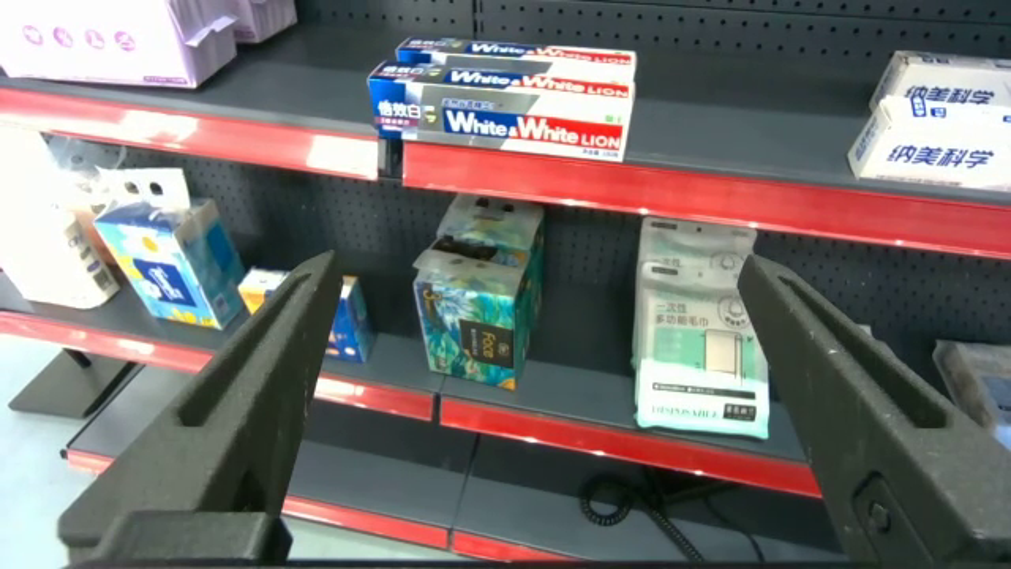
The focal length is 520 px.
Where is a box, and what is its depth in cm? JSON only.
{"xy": [169, 245], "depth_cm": 69.9}
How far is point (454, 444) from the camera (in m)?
1.052
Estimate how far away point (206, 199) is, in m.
0.744
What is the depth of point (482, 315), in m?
0.643
